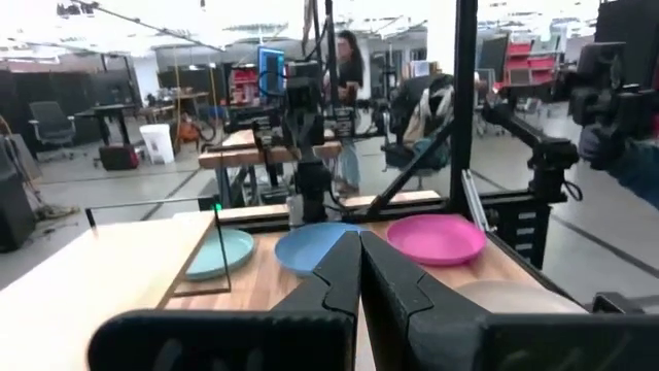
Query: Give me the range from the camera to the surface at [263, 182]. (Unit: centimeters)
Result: 304.5 cm
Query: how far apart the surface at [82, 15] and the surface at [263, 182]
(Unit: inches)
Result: 150.8 in
